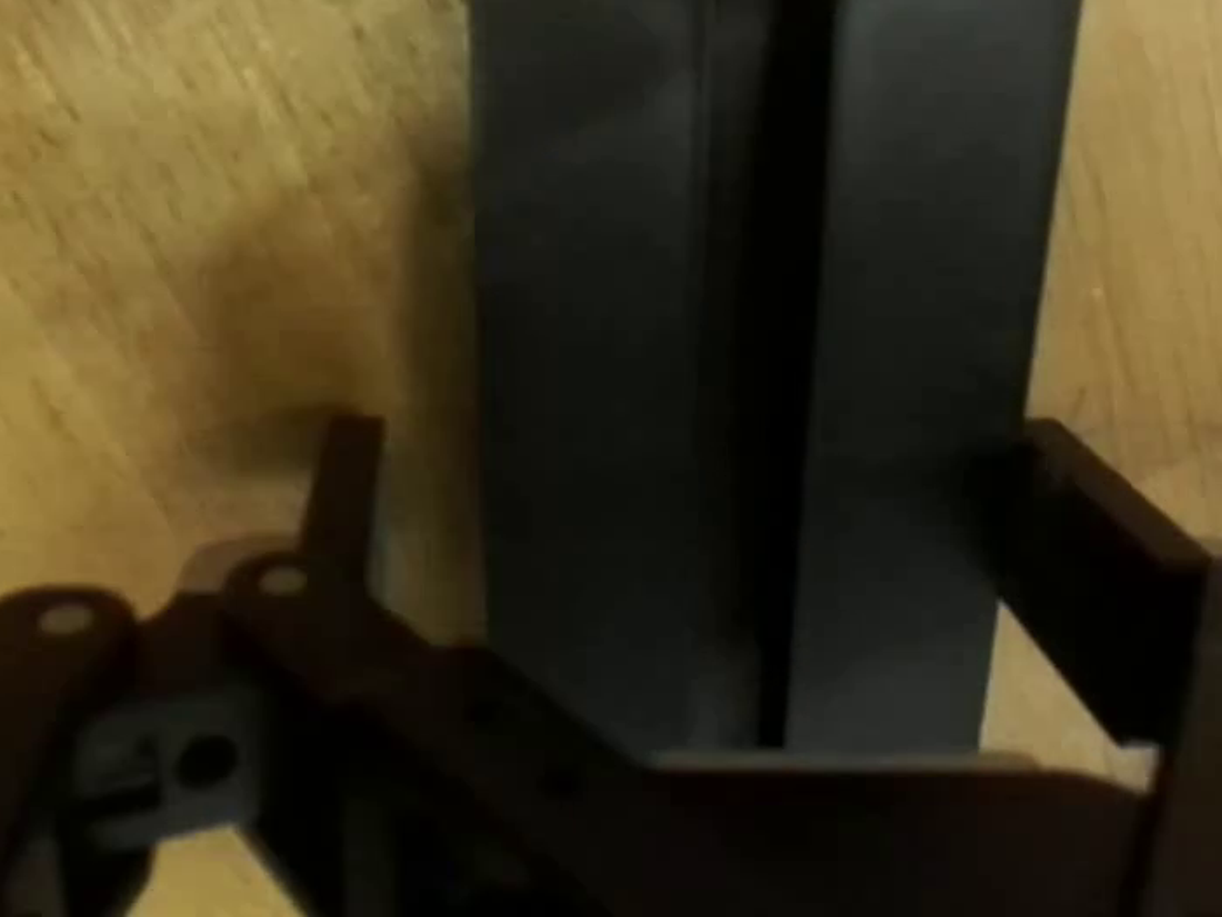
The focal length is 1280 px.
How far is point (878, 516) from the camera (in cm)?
14.8
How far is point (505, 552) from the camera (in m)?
0.151
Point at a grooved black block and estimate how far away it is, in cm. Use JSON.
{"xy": [768, 116], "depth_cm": 14.1}
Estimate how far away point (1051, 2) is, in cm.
12.7
